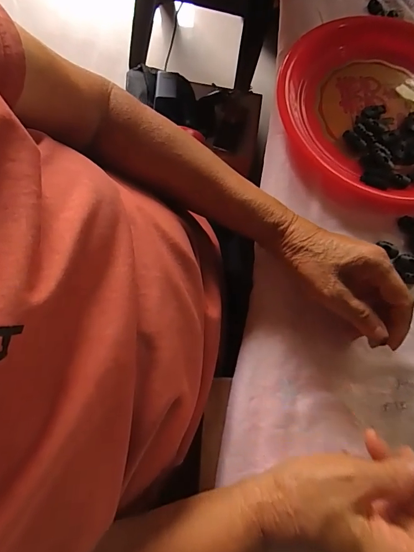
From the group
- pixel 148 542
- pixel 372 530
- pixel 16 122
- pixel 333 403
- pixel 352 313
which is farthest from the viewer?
pixel 333 403

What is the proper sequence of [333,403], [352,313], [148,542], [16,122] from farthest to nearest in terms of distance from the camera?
[333,403] > [352,313] > [148,542] > [16,122]

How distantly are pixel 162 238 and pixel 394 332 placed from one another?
8.38 inches

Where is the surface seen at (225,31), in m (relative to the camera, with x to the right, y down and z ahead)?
(0.052, -0.675, 0.899)

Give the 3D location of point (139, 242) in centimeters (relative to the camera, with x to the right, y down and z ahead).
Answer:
(-5.3, -3.0, 29.1)

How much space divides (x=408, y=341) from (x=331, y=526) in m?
0.186

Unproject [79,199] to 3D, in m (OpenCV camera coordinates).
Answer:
(-0.082, -0.051, 0.231)

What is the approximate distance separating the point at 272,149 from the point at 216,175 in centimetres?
11.3

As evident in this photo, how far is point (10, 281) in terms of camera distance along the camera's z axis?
17.2 cm

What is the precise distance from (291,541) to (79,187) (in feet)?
0.879

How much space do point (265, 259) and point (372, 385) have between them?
0.148m

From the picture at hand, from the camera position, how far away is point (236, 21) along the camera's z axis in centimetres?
87.0

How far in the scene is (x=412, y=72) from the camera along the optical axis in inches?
16.76

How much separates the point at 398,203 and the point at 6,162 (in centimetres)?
37.8

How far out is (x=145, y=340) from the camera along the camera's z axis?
27.9 cm

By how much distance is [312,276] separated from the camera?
331 millimetres

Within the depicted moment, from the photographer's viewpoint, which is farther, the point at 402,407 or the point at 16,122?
the point at 402,407

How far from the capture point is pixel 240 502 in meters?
0.295

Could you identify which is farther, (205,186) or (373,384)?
(373,384)

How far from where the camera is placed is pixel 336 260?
1.070 feet

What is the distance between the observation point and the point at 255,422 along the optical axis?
14.31 inches

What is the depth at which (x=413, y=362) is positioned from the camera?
381 mm

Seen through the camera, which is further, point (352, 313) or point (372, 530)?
point (352, 313)
